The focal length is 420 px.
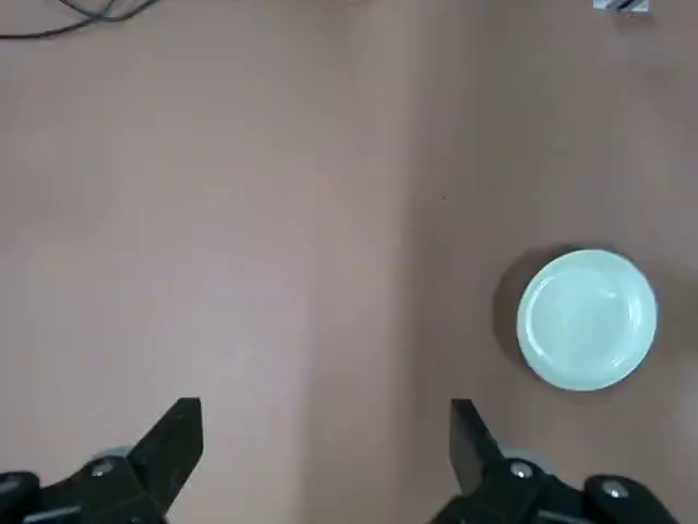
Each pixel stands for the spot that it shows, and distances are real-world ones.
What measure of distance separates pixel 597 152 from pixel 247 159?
490 millimetres

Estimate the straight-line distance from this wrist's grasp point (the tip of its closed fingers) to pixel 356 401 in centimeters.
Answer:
47.8

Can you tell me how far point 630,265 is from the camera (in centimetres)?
59.1

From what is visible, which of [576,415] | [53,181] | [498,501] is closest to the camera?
[498,501]

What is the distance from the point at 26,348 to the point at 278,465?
0.40 meters

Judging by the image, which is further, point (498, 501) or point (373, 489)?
point (373, 489)

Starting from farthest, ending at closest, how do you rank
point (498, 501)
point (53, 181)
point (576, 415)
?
point (576, 415) > point (53, 181) > point (498, 501)

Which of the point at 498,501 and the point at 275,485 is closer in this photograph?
the point at 498,501

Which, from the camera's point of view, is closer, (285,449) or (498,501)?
(498,501)

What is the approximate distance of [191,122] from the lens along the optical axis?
0.58 metres

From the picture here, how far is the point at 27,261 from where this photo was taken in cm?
58.8

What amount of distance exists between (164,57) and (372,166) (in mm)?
319

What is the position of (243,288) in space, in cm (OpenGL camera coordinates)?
(-15.1, -2.9, -59.6)

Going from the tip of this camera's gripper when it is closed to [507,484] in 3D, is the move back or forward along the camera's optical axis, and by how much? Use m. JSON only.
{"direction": "back", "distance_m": 0.065}

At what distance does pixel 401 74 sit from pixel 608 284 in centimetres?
41.6

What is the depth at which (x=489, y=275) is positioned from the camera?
60.2 cm

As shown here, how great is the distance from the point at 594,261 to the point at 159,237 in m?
0.61

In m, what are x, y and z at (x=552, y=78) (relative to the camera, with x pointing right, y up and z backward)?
(0.279, 0.263, -0.582)

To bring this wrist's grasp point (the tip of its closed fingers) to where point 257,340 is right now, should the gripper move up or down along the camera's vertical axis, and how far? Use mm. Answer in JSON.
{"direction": "down", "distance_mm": 52}

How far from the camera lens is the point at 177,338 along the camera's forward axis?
1.969 ft

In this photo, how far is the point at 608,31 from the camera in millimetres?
578

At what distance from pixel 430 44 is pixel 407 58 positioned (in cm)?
3.7

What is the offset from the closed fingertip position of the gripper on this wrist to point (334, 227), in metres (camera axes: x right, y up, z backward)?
(-0.015, 0.107, -0.436)

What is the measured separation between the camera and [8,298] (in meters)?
0.59

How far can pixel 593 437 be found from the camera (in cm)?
62.5

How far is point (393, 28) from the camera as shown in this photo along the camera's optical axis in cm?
57.2

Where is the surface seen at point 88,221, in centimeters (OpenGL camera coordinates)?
(-36.5, 6.5, -58.5)
